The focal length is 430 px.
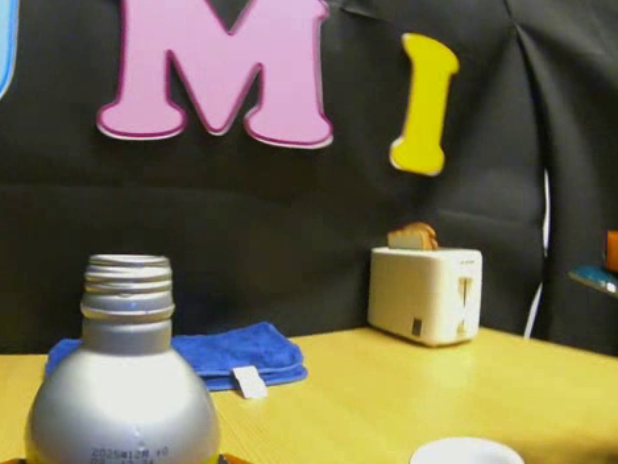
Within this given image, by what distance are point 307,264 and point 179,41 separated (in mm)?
405

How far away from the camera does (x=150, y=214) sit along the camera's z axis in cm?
50.6

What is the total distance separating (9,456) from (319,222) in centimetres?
53.4

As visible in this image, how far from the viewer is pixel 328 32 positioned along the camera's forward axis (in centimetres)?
63.7

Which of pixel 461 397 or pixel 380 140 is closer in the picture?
pixel 461 397

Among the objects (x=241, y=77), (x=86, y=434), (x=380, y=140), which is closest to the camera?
(x=86, y=434)

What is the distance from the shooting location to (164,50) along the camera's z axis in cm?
48.4

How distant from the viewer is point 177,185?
520mm

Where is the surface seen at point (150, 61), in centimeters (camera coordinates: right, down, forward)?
(-17.9, -25.4, 47.7)

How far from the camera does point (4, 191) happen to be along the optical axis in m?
0.407

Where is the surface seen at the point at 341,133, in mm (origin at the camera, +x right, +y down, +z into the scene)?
(61, -171, 655)

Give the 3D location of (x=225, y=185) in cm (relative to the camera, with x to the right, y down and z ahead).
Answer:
(-10.9, -7.1, 55.6)

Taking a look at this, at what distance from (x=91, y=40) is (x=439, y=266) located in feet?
1.984

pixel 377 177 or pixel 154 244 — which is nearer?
pixel 154 244

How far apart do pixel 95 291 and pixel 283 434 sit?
0.994ft

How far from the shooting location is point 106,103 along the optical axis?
457mm

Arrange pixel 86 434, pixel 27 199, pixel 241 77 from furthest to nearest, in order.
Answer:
pixel 241 77 → pixel 27 199 → pixel 86 434

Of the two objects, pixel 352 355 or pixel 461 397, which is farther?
pixel 352 355

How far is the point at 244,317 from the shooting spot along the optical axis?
601mm

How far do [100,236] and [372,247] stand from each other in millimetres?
439

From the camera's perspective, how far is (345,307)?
2.331 ft

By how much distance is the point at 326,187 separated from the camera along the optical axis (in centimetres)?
64.7

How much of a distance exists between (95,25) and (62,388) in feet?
1.749
